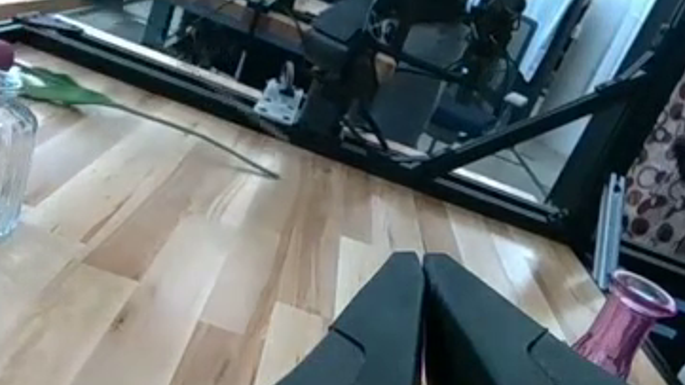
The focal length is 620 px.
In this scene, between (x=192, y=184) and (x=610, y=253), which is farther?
(x=610, y=253)

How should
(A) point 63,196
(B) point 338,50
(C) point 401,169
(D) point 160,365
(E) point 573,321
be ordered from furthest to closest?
1. (C) point 401,169
2. (B) point 338,50
3. (E) point 573,321
4. (A) point 63,196
5. (D) point 160,365

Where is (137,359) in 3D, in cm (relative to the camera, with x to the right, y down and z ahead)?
(-11.2, 9.2, 34.5)

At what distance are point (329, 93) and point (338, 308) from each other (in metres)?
0.355

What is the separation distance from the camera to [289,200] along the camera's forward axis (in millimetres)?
617

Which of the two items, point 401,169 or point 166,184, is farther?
point 401,169

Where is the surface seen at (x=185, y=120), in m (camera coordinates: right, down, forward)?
(-0.178, -0.083, 0.705)

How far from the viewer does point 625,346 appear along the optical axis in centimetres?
26.1

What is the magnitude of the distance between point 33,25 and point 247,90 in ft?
0.893

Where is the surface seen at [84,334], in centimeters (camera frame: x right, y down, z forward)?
(-14.2, 7.8, 34.6)

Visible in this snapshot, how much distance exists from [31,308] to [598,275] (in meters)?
0.638

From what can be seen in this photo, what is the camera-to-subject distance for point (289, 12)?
6.101ft

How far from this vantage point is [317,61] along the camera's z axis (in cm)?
73.2

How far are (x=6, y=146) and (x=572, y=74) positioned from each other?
5.057 meters

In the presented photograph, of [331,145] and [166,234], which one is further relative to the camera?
[331,145]

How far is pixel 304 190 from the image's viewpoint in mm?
653

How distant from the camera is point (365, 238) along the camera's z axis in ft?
1.981

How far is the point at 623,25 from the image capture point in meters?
4.652

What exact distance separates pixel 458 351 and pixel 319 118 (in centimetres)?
70.3

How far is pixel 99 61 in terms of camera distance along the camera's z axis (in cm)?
75.2

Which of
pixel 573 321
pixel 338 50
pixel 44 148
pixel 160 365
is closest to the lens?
pixel 160 365

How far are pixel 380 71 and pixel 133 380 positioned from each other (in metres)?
0.540

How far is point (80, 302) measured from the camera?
14.48 inches
